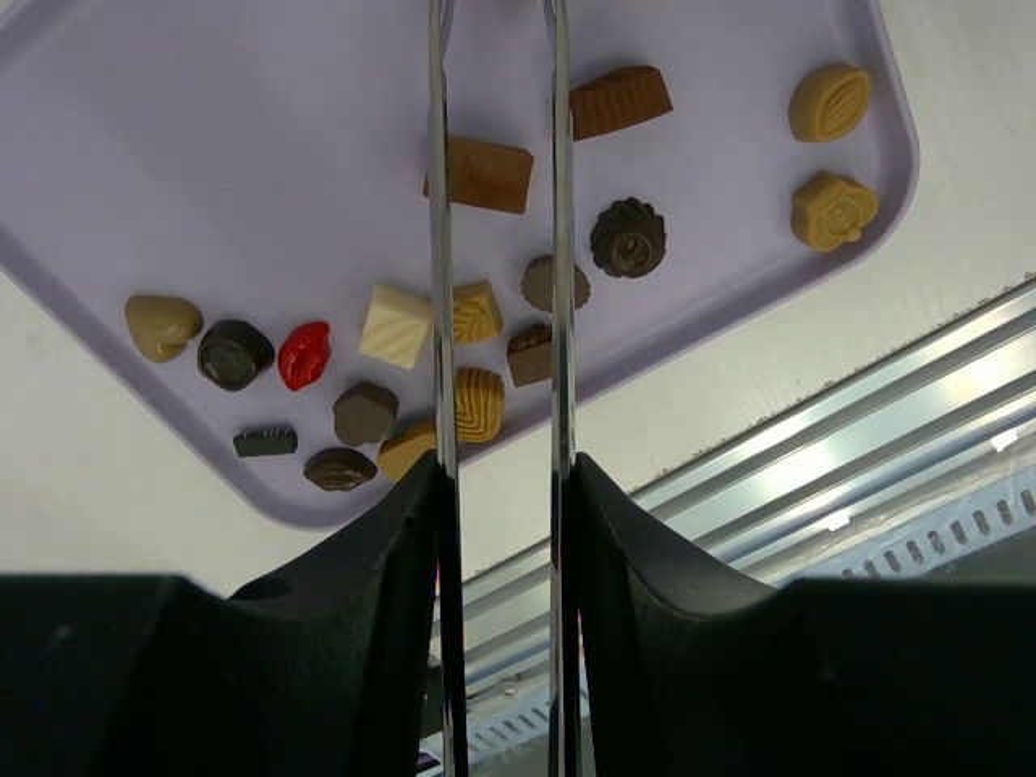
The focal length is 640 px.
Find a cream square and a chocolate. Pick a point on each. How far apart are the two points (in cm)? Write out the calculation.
Cream square: pixel (397, 327), depth ≈ 24.7 cm
Chocolate: pixel (627, 238), depth ≈ 22.8 cm
Difference in the image plane ≈ 9.1 cm
Depth difference = 24.7 - 22.8 = 1.9 cm
Straight-line distance = √(difference in the image plane² + depth difference²) = √(9.1² + 1.9²) = 9.3 cm
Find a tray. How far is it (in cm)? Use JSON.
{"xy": [220, 154], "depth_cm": 22.9}
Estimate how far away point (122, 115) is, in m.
0.223
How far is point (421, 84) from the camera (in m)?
0.217
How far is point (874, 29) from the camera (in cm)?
20.3
